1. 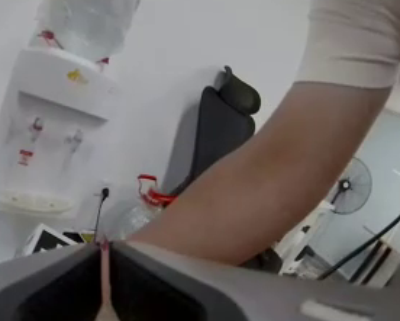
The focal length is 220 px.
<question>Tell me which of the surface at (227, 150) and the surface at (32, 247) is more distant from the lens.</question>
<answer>The surface at (227, 150) is the farther one.</answer>
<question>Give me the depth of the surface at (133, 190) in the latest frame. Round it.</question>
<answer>105 centimeters from the camera.</answer>
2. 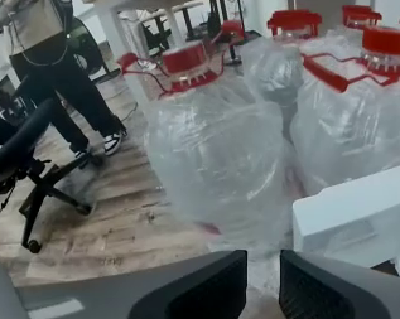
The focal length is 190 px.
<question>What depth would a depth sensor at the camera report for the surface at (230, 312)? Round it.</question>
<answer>Maybe 9 centimeters.</answer>
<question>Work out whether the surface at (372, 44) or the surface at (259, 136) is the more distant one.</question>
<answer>The surface at (259, 136), it's more distant.</answer>
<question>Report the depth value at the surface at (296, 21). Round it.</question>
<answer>Somewhere near 29 centimeters.</answer>
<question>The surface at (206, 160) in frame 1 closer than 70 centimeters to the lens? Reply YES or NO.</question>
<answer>NO</answer>
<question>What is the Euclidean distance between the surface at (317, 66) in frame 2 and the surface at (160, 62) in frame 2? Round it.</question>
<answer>Straight line: 22 centimeters.</answer>
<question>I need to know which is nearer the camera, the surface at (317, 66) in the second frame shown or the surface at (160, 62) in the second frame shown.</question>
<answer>The surface at (317, 66) in the second frame shown sits closer.</answer>
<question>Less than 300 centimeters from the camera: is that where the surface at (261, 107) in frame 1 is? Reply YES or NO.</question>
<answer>YES</answer>
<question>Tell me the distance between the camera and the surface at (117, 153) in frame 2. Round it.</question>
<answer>The depth is 128 centimeters.</answer>
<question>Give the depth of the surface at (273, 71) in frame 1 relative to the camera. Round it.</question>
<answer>Close to 148 centimeters.</answer>
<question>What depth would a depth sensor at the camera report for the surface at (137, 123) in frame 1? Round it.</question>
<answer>Estimated at 92 centimeters.</answer>
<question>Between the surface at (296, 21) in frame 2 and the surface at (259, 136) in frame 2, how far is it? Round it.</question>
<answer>Straight line: 25 centimeters.</answer>
